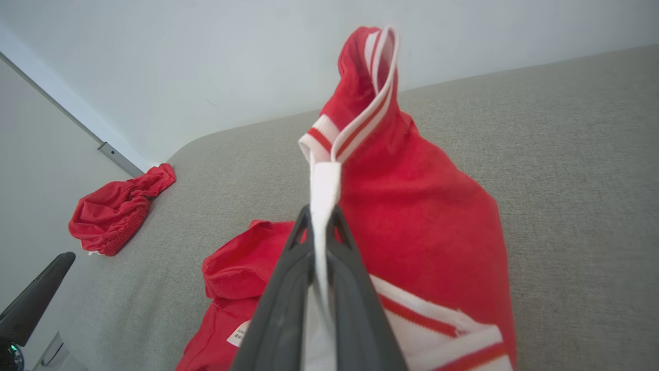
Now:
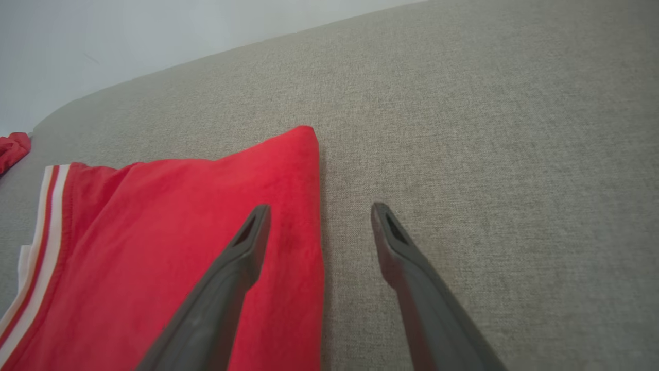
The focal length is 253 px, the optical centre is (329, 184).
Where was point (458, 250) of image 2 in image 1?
[541, 316]
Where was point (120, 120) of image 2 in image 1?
[251, 166]
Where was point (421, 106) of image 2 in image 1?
[511, 187]
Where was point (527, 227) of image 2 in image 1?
[601, 305]
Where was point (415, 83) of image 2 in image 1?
[505, 164]
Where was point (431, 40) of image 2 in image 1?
[519, 121]
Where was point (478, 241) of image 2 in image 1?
[558, 311]
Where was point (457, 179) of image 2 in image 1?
[542, 257]
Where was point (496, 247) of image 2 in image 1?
[573, 318]
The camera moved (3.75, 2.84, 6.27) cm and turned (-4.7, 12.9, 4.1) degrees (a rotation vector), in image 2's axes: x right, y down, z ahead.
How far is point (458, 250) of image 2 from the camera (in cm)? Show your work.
In image 1: (541, 316)
Lens distortion: too large to triangulate
Depth by eye ≈ 12.1 cm
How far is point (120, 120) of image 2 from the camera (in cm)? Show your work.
In image 1: (251, 166)
Lens distortion: too large to triangulate
Depth by eye ≈ 28.3 cm
